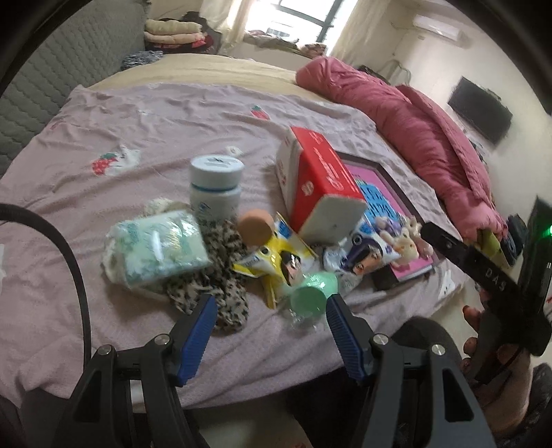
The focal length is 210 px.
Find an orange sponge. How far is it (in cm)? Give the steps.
Pixel: (255, 225)
Opposite edges: (249, 211), (263, 244)
Size in the image = √((263 - 249)² + (244 - 211)²) = 36 px
Actual size ≈ 3.6 cm
Depth = focal length · actual size / size in the image = 210 · 3.6 / 36 = 21.0 cm
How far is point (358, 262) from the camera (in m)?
0.25
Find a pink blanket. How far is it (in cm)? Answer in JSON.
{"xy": [155, 114], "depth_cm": 37.6}
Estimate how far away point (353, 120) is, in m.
0.71
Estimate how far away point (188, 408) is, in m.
0.15
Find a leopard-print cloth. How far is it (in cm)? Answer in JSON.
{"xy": [224, 293], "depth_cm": 18.3}
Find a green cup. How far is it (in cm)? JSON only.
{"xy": [311, 296], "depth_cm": 20.0}
